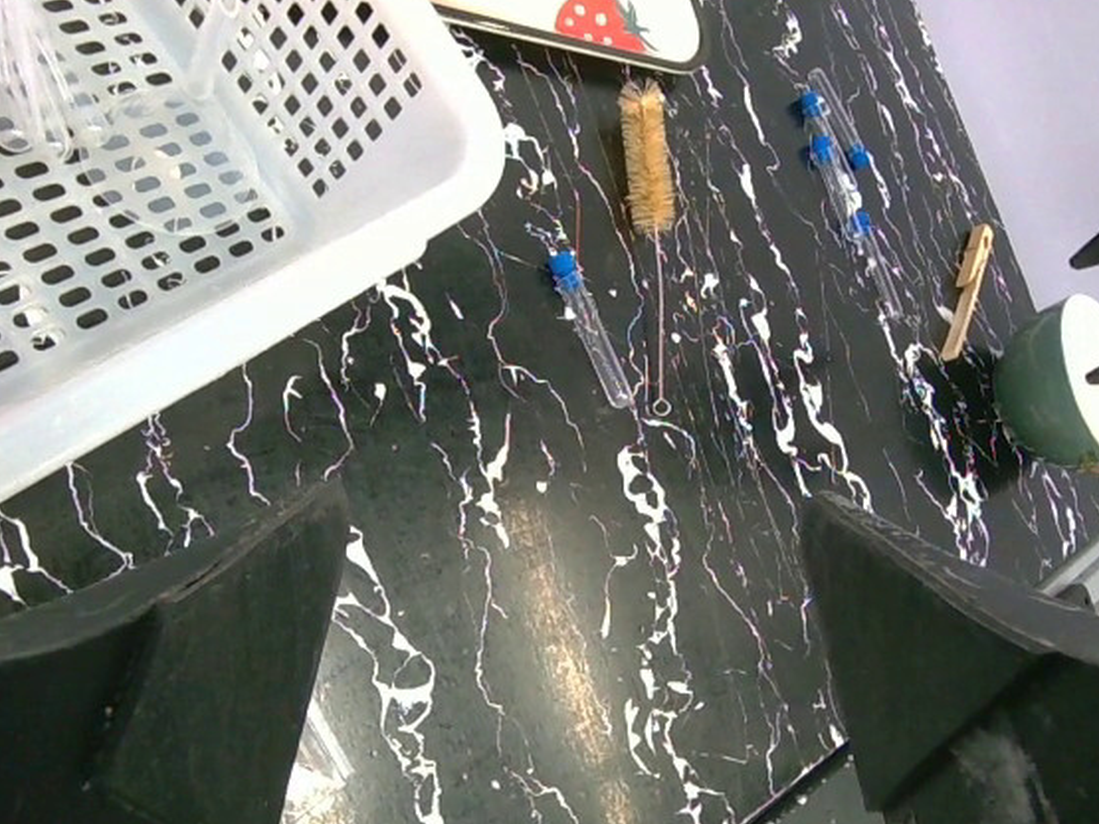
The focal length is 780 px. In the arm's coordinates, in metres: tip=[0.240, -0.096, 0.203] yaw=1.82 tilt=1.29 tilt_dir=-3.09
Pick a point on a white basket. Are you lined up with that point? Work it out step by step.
White basket: pixel (90, 317)
Going straight down, the gripper lands at: (300, 598)
Error right in the picture ≈ -0.090 m
Error up in the picture ≈ 0.092 m
Picture right, in the arm's axes = (cos(yaw), sin(yaw)) = (cos(1.82), sin(1.82)) = (-0.247, 0.969)
Picture up, in the arm's axes = (-sin(yaw), cos(yaw)) = (-0.969, -0.247)
Move = error right × picture right + error up × picture up = -0.090 × (-0.247, 0.969) + 0.092 × (-0.969, -0.247) = (-0.067, -0.110) m
Target = tip + move = (0.240, -0.096) + (-0.067, -0.110) = (0.173, -0.206) m
Distance to move = √((-0.067)² + (-0.110)²) = 0.129 m
Lined up (within 0.02 m)? 0.129 ≥ 0.02, so no
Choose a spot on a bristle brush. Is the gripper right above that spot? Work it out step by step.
Bristle brush: pixel (652, 201)
Going straight down, the gripper lands at: (300, 598)
Error right in the picture ≈ 0.163 m
Error up in the picture ≈ 0.239 m
Picture right, in the arm's axes = (cos(yaw), sin(yaw)) = (cos(1.82), sin(1.82)) = (-0.247, 0.969)
Picture up, in the arm's axes = (-sin(yaw), cos(yaw)) = (-0.969, -0.247)
Move = error right × picture right + error up × picture up = 0.163 × (-0.247, 0.969) + 0.239 × (-0.969, -0.247) = (-0.272, 0.099) m
Target = tip + move = (0.240, -0.096) + (-0.272, 0.099) = (-0.032, 0.003) m
Distance to move = √((-0.272)² + 0.099²) = 0.289 m
Lined up (within 0.02 m)? 0.289 ≥ 0.02, so no
